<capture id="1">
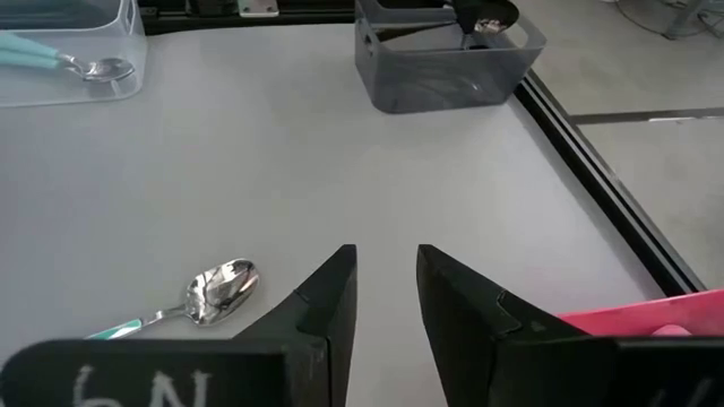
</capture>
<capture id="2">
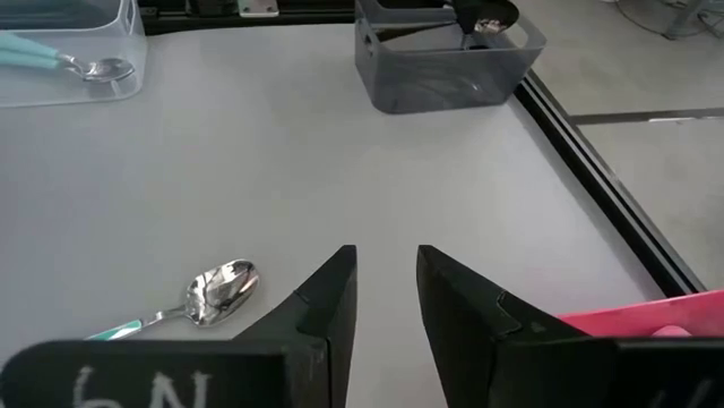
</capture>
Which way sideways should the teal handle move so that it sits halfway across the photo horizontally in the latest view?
Right.

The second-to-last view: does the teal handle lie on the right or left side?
Left.

